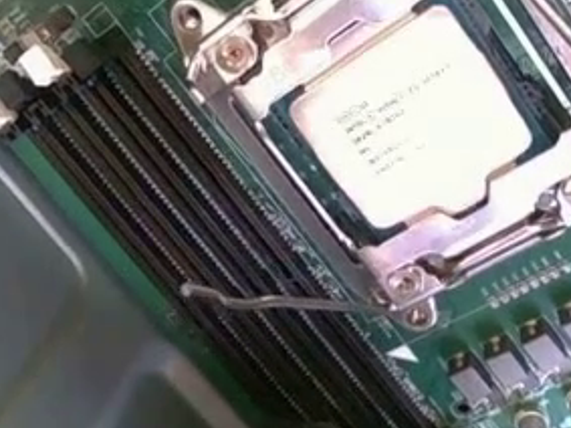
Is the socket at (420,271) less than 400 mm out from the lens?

Yes.

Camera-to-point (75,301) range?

202 mm.

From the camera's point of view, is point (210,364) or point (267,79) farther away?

Point (210,364).

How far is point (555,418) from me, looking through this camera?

216 mm.

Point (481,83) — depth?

171 mm.

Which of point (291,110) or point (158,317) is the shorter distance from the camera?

Point (291,110).

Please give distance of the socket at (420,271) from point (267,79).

60 mm.

